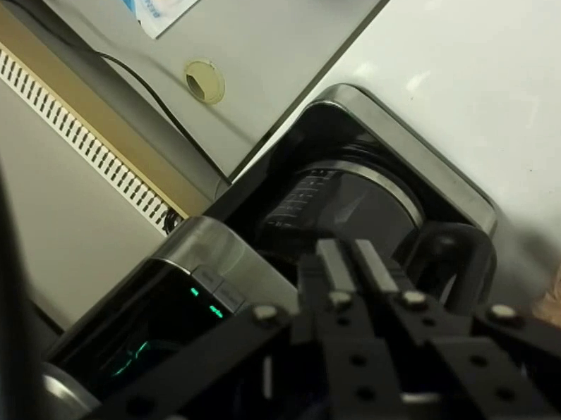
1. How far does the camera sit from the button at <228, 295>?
~0.284 meters
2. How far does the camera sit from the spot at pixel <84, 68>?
~0.769 meters
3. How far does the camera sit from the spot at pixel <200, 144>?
~0.811 meters
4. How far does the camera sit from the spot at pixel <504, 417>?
~0.084 meters
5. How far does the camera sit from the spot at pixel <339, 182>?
~0.421 meters
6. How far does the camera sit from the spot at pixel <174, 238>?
~0.307 meters
